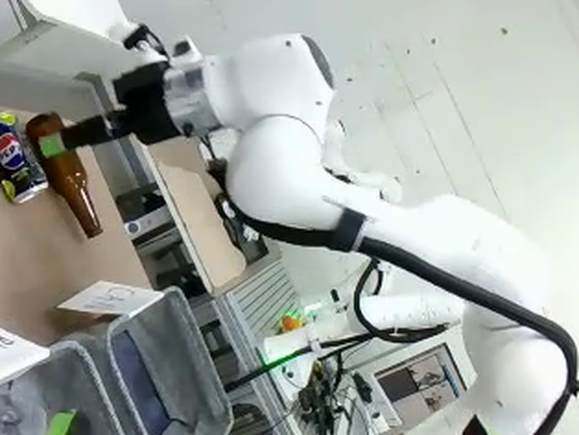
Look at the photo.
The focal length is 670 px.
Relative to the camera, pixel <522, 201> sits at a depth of 3.23 m.
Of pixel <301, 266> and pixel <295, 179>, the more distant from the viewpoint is pixel <301, 266>.
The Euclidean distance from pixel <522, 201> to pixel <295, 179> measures 2.81 m.
